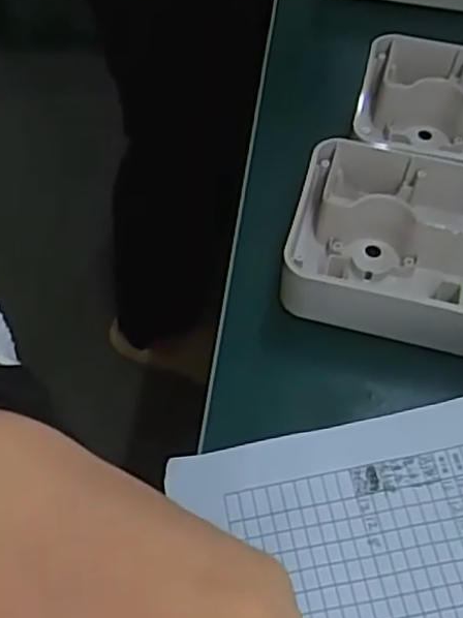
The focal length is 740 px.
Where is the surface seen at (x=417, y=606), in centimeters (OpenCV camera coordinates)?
(6.9, 11.0, 27.7)

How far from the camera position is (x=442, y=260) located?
1.340 ft

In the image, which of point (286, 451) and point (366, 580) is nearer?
point (366, 580)

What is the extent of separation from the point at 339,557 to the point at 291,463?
1.64 inches

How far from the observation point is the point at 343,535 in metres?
0.292

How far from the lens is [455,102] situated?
446mm

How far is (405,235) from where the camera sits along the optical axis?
0.413 metres

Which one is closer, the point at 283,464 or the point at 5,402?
the point at 5,402

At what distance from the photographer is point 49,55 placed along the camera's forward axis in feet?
5.526

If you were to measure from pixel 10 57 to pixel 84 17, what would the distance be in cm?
21.9

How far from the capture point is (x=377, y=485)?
0.301 meters

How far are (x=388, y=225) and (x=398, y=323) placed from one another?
6.5cm

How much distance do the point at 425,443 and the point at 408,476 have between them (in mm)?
16

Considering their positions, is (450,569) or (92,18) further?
(92,18)

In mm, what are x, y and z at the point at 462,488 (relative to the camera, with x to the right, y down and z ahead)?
(92, 72, 299)

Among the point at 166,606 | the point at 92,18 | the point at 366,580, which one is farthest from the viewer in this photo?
the point at 92,18

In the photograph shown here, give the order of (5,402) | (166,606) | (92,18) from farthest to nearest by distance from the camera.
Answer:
(92,18) → (5,402) → (166,606)

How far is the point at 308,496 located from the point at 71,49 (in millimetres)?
1563

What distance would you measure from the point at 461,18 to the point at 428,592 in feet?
1.409

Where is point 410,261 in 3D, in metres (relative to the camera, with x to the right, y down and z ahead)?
(0.096, -0.025, 0.400)

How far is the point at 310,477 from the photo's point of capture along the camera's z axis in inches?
12.02

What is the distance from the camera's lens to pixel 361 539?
0.953ft

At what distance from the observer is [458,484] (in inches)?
11.81
